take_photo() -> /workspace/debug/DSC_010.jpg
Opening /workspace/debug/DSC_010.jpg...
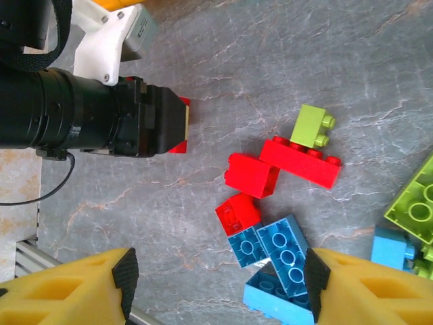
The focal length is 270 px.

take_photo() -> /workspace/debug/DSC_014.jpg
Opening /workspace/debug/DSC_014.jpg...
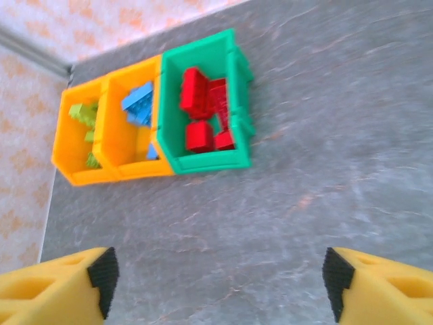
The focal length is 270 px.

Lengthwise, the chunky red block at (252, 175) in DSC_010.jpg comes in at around 4.7 cm.
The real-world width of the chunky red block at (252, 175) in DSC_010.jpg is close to 3.3 cm.
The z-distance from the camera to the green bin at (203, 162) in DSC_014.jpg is 37.1 cm.
